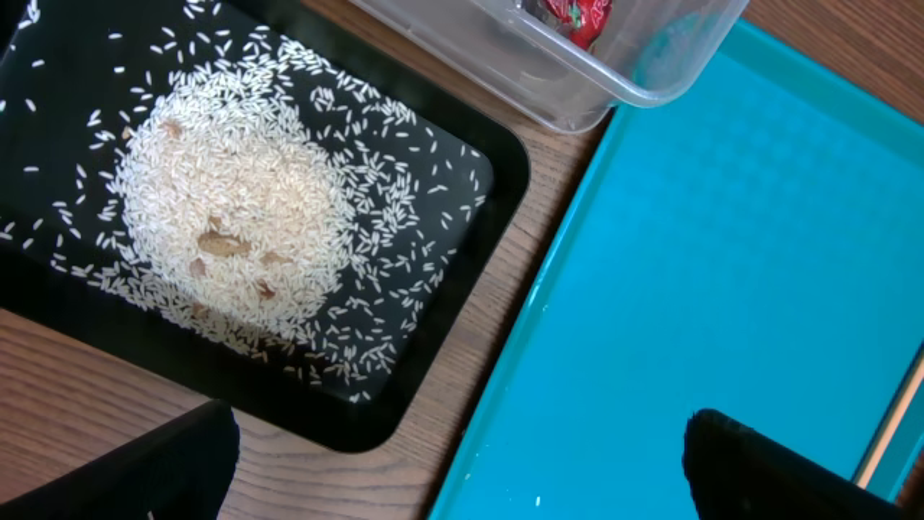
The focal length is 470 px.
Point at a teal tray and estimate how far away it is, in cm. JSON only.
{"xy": [726, 298], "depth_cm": 30.1}
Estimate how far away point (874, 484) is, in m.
0.328
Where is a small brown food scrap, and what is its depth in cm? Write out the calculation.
Position in the image: (220, 244)
Edges: (198, 239), (247, 251)
Apparent size = √((247 - 198)² + (251 - 239)²) = 50 px
Real size ≈ 2.6 cm
Distance = focal length · real size / apparent size = 470 · 2.6 / 50 = 24.4 cm
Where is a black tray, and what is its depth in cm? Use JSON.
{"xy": [52, 298], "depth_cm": 23.6}
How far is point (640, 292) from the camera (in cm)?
29.2
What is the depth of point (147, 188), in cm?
24.4
